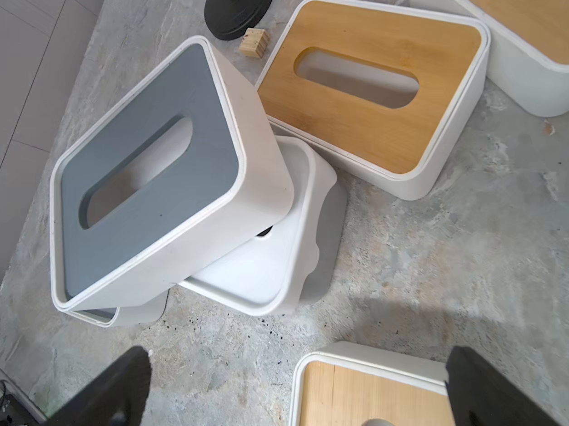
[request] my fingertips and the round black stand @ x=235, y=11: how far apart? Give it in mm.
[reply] 441
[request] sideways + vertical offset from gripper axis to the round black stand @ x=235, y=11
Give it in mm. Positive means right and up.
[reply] [-93, 101]
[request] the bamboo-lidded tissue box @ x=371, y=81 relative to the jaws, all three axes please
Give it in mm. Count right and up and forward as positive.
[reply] [62, 45, 217]
